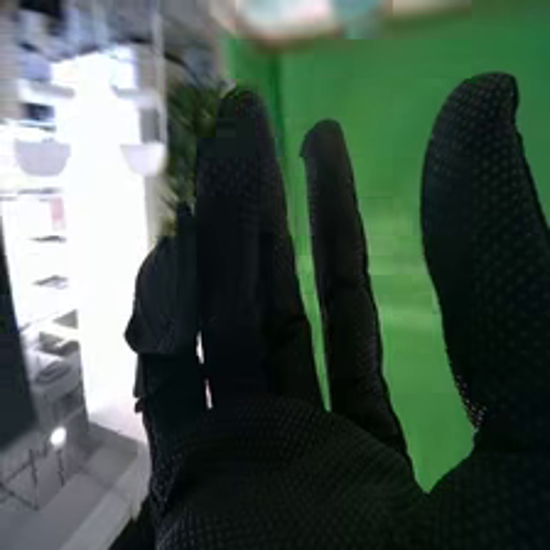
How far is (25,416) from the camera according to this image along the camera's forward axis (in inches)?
27.14

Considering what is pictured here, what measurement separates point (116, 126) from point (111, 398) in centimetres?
153.6

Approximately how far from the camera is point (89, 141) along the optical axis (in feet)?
8.273

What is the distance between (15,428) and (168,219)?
2.122 m

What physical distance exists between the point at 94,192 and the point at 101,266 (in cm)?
39.8

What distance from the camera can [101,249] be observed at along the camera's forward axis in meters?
2.643

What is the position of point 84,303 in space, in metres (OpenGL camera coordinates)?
(-1.950, -0.173, -2.781)

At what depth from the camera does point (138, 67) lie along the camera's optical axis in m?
2.249

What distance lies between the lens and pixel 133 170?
7.691ft

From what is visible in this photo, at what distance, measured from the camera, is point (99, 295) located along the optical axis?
8.913 feet

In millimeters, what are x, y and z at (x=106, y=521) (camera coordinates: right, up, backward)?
(-1518, -1245, -2442)

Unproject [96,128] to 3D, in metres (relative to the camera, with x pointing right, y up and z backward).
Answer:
(-1.634, 0.733, -2.488)

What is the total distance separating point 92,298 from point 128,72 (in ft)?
4.374

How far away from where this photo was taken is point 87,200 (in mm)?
2617

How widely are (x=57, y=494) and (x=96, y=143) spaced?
194.1 cm

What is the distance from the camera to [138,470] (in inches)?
110.40

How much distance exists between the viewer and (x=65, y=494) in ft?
8.724

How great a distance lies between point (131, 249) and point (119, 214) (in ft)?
0.689
